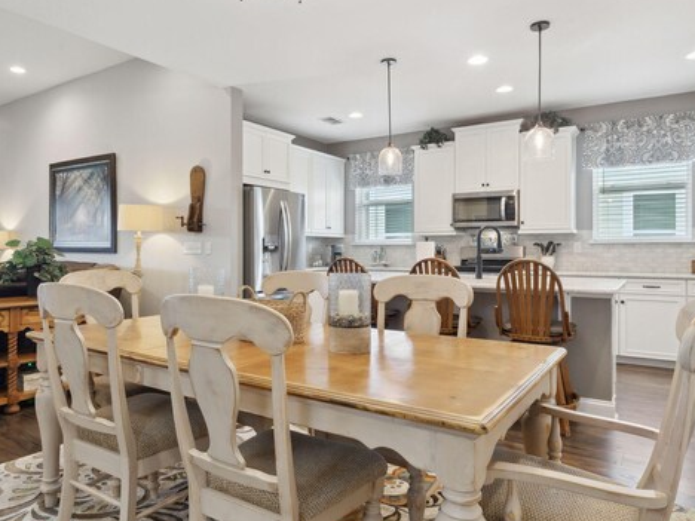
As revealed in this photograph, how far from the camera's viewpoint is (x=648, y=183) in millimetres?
5312

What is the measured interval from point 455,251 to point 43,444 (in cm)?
507

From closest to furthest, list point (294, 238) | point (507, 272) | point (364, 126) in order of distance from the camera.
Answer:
point (507, 272) < point (294, 238) < point (364, 126)

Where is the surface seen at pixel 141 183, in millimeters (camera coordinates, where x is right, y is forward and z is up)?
(-2014, 4633, 754)

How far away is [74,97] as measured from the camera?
5221 mm

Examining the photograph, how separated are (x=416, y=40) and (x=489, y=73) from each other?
106 centimetres

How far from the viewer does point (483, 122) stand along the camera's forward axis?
5.88 m

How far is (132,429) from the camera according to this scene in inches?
64.0

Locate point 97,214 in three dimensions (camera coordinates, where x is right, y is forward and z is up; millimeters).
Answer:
(-2615, 4911, 480)

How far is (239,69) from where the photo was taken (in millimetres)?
3844

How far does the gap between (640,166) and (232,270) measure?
4.31 m

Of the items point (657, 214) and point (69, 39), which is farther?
point (657, 214)

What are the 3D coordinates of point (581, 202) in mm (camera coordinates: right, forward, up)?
(2519, 5547, 628)

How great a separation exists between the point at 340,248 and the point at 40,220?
386cm

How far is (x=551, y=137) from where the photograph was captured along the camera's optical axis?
369cm

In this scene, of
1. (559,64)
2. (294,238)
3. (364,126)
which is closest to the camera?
(559,64)

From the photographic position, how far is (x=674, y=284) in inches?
190

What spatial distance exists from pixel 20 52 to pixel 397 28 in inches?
144

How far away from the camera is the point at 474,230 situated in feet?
19.5

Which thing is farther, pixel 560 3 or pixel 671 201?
pixel 671 201

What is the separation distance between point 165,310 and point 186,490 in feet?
3.77

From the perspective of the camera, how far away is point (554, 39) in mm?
3616

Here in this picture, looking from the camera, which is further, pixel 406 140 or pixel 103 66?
pixel 406 140
